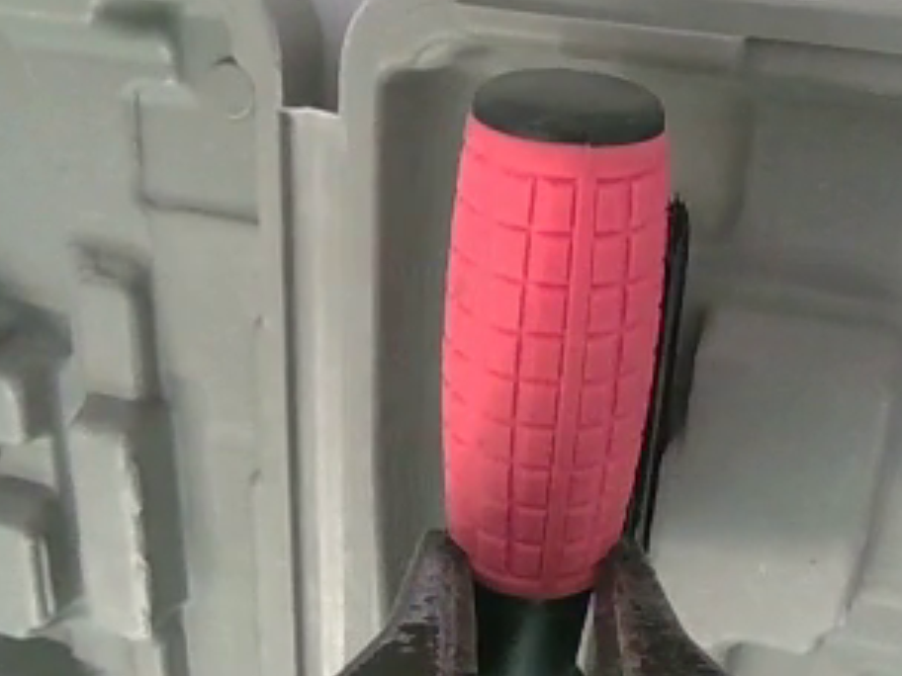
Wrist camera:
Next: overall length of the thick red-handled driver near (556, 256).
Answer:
2.2in
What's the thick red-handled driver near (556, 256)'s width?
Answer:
0.9in
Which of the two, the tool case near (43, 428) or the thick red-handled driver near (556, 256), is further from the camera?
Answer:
The tool case
